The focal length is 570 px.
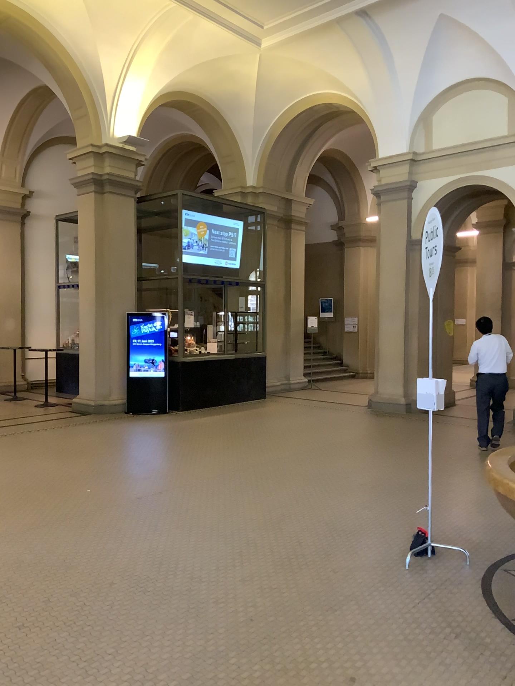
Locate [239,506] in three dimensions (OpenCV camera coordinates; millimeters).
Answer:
(-155, 1496, 4988)

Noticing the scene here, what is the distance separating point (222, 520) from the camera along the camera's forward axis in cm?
468

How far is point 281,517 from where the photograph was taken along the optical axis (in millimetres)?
4727

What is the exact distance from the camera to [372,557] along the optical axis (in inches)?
156

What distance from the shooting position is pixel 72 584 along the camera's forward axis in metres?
3.56

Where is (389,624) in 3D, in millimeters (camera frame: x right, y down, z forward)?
(725, 1582, 3121)

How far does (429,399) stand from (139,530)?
2.41 metres

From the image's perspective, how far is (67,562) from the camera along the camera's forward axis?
3.85 meters

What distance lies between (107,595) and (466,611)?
6.92 ft

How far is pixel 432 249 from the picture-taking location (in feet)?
13.7

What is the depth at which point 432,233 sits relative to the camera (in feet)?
13.6

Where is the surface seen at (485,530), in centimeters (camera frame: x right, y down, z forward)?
(179, 153, 446)

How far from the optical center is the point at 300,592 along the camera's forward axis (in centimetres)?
347

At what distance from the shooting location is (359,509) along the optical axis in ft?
16.0
